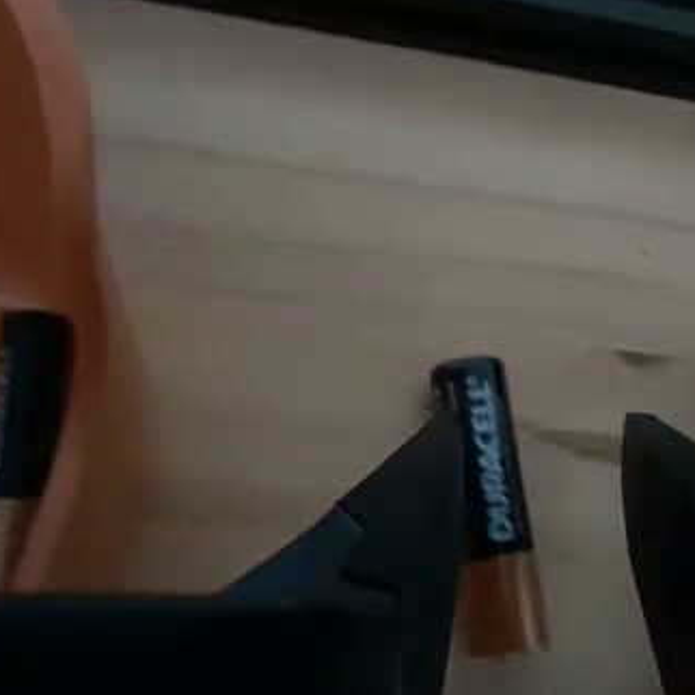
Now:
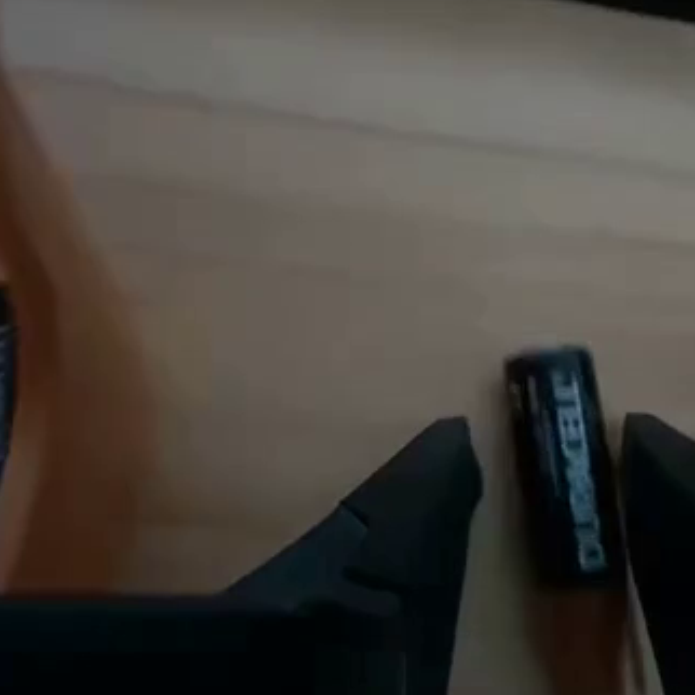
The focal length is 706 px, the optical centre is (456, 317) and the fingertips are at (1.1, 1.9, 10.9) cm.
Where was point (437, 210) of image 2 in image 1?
[386, 251]
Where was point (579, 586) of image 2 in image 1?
[492, 556]
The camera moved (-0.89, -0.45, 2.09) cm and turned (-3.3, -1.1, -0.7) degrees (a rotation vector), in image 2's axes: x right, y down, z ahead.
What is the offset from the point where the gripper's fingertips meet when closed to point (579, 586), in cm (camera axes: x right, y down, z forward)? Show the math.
Match in image 1: (492, 556)
Lens distortion: small
Corrected for the turn = (492, 556) rotated by (3.3, 1.1, 0.7) degrees = (502, 512)
Parallax in x = 502 − 579 = -77 px
Pixels from centre = 502 − 456 = 46 px
Depth = (focal length × move right − pixels from centre × move ahead) ÷ parallax = (706 × (-0.89) − 46 × 2.09) ÷ (-77) = (-628.34 − 96.14) ÷ (-77) = -724.48 ÷ (-77) = 9.4 cm
Right of the camera = (x − centre x) × depth ÷ focal length = (579 − 456) × 9.4 ÷ 706 = 1.6 cm
Down from the camera = (y − centre y) × depth ÷ focal length = (586 − 317) × 9.4 ÷ 706 = 3.6 cm
Offset = (right, down, depth) − fingertips = (1.6, 3.6, 9.4) − (1.1, 1.9, 10.9) = (0.5, 1.7, -1.5) cm
Would the fingertips close on that exact spot? maybe
